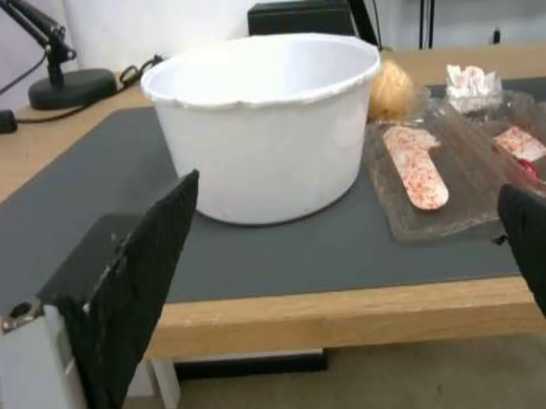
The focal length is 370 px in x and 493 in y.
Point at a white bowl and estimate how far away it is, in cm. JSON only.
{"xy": [262, 113], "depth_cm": 27.4}
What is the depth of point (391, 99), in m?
0.463
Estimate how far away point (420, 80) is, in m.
0.662
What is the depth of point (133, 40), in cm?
84.2
